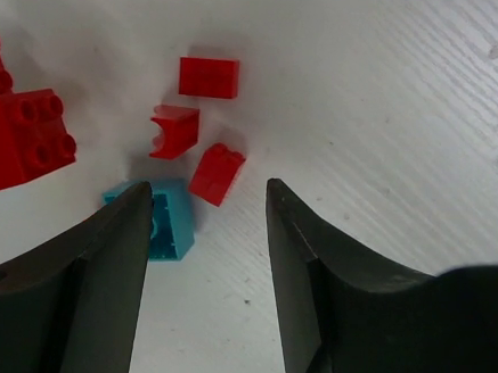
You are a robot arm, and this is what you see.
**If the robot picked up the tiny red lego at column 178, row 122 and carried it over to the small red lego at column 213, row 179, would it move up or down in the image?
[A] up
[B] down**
B

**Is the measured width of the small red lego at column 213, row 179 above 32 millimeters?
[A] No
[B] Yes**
A

